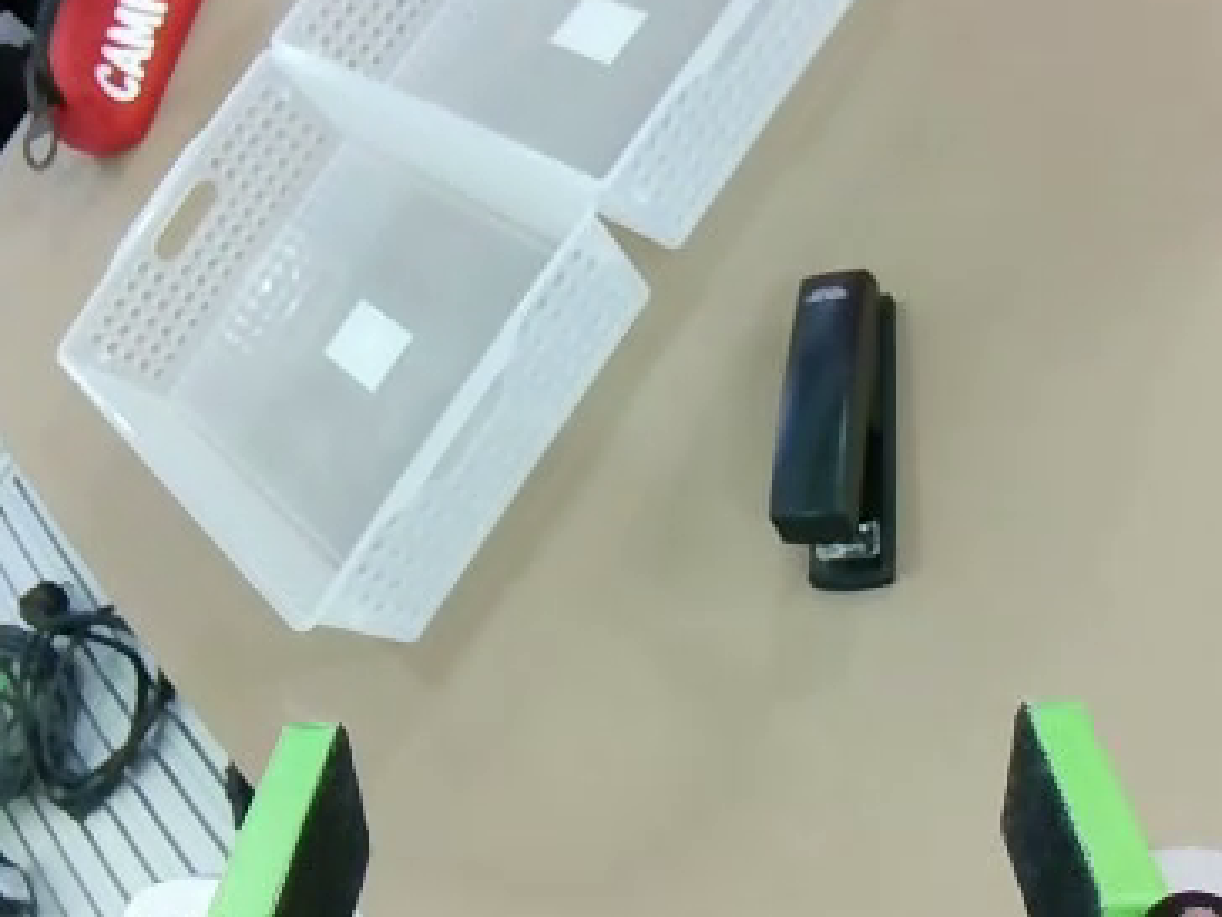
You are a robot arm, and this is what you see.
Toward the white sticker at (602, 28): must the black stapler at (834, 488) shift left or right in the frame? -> Left
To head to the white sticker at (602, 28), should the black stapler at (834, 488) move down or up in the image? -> Up
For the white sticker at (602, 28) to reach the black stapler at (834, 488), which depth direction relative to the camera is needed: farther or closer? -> Closer
